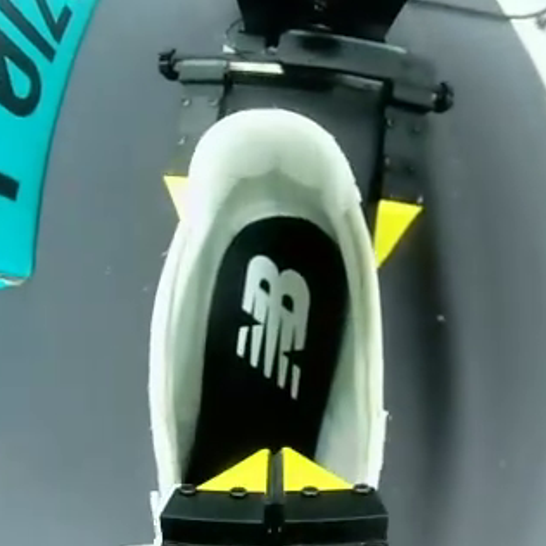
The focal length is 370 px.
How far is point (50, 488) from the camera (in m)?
0.204
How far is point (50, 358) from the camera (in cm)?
20.7
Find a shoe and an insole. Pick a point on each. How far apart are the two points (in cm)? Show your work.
Shoe: pixel (265, 360), depth ≈ 16.0 cm
Insole: pixel (280, 294), depth ≈ 16.0 cm
Difference across the image ≈ 3.0 cm
Depth difference = 16.0 − 16.0 = 0.0 cm
Distance = √(difference across the image² + depth difference²) = √(3.0² + 0.0²) = 3.0 cm
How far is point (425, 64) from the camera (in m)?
0.135
